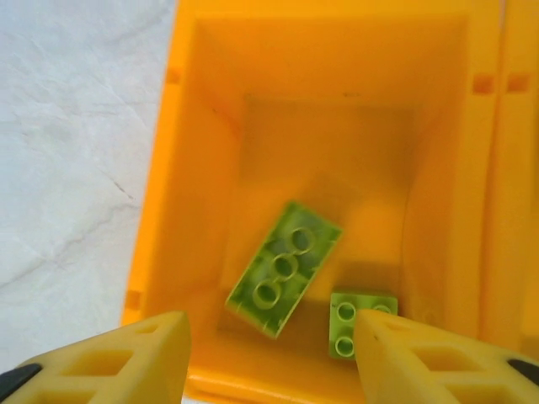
remaining gripper advance to the lime green brick at (275, 279):
65 mm.
lateral correction for the lime green brick at (275, 279):
3 mm to the right.
